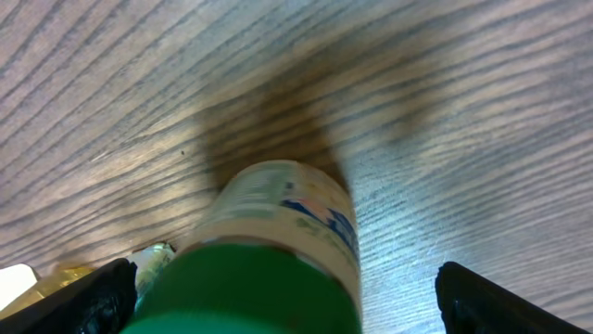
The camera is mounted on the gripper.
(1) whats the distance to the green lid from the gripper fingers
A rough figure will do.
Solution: 3cm
